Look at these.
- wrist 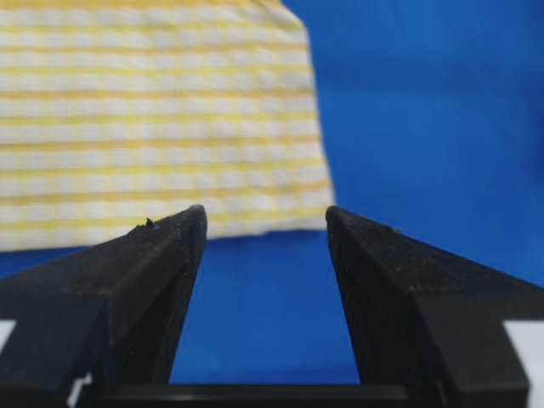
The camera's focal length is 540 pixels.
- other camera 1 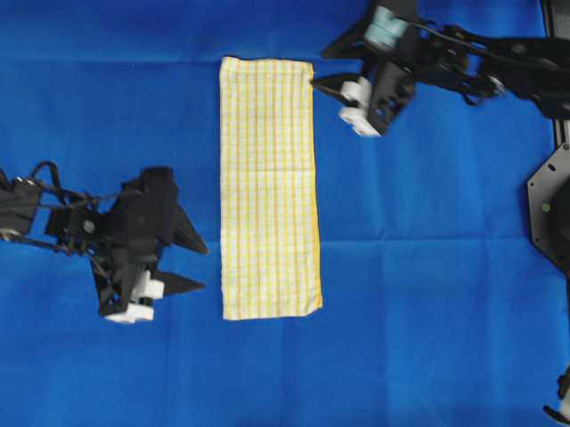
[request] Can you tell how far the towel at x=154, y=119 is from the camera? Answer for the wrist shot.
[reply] 27.7 cm
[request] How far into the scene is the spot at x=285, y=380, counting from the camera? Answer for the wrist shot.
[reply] 26.4 cm
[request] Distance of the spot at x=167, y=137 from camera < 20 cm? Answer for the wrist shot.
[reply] No
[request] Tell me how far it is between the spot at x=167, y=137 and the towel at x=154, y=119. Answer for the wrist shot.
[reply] 1.1 cm
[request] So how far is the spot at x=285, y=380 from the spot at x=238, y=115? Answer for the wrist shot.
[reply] 13.7 cm
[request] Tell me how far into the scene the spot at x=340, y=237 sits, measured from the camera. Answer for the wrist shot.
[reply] 13.9 cm
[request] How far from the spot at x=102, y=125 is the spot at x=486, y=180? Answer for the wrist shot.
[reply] 21.3 cm
